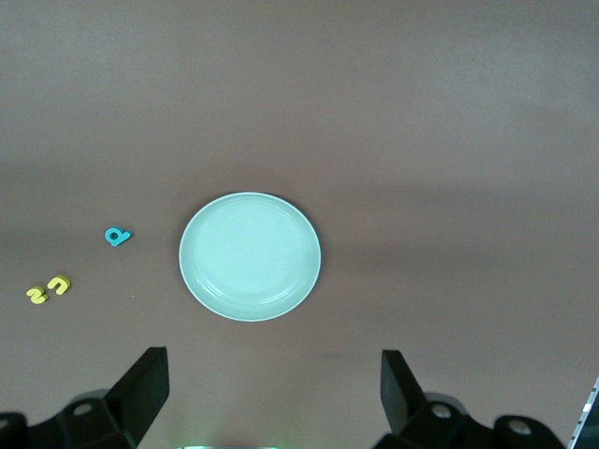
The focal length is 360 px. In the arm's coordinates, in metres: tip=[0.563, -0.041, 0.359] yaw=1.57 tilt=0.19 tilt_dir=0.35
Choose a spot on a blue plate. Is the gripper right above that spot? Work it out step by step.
Blue plate: at (250, 248)
Going straight down, the gripper lands at: (274, 197)
Error right in the picture ≈ -0.037 m
Error up in the picture ≈ -0.078 m
Picture right, in the arm's axes = (cos(yaw), sin(yaw)) = (cos(1.57), sin(1.57)) = (0.001, 1.000)
Picture up, in the arm's axes = (-sin(yaw), cos(yaw)) = (-1.000, 0.001)
Move = error right × picture right + error up × picture up = -0.037 × (0.001, 1.000) + (-0.078) × (-1.000, 0.001) = (0.078, -0.037) m
Goal = tip + move = (0.563, -0.041) + (0.078, -0.037) = (0.641, -0.078) m
Distance to move = √(0.078² + (-0.037)²) = 0.086 m
Lined up (within 0.02 m)? 0.086 ≥ 0.02, so no
